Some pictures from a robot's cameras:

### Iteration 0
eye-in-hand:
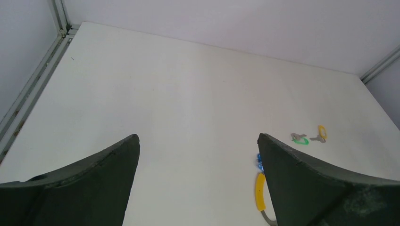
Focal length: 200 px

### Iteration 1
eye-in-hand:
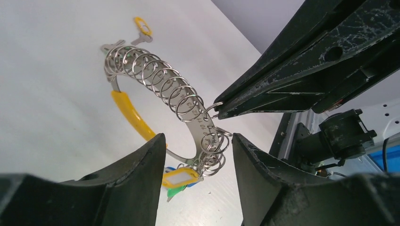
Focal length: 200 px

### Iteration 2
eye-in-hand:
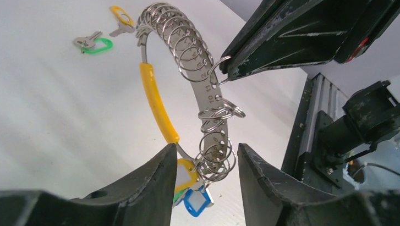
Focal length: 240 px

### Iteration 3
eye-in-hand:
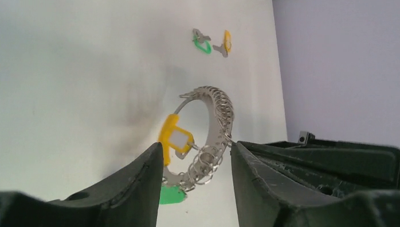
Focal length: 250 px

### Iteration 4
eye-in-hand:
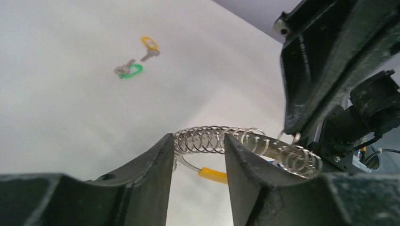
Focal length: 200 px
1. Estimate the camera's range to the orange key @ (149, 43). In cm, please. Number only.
44.9
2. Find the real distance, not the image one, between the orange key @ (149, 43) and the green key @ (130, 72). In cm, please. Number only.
10.2
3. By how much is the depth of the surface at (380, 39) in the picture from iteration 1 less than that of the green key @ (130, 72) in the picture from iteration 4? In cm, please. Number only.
28.6
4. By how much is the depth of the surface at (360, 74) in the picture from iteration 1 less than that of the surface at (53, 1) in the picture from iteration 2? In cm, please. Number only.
23.2
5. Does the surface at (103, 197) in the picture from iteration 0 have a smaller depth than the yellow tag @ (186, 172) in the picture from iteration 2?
yes
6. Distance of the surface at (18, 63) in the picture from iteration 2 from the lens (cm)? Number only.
27.4
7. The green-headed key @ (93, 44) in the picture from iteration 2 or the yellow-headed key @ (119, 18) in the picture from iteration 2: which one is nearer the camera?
green-headed key
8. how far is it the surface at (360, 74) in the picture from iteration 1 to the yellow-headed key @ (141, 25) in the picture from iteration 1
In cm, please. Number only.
38.1
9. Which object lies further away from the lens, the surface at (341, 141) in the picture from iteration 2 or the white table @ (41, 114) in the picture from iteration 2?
surface at (341, 141) in the picture from iteration 2
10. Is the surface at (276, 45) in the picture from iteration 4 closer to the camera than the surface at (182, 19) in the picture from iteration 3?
no
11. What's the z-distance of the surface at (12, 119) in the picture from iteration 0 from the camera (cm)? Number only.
41.7
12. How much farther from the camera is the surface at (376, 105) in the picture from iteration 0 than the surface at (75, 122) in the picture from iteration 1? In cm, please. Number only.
53.2
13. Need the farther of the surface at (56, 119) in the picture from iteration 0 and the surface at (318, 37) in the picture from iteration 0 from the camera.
surface at (318, 37) in the picture from iteration 0
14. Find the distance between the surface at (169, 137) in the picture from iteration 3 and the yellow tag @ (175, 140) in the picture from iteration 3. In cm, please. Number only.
0.7
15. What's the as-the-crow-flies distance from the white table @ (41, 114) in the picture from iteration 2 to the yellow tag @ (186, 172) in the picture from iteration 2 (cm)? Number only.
18.4
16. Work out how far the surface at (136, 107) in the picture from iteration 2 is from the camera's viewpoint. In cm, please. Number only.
31.3
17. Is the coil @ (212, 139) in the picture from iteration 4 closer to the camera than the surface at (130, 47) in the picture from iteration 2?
yes
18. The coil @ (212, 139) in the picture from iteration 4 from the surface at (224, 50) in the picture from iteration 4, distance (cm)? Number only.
40.9
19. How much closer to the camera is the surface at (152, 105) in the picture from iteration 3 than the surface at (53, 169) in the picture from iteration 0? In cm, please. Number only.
5.4
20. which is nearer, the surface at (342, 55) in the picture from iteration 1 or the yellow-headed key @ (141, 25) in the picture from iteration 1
surface at (342, 55) in the picture from iteration 1
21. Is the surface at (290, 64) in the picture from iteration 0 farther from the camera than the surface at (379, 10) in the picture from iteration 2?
yes
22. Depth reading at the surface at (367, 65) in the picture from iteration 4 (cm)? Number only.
12.7
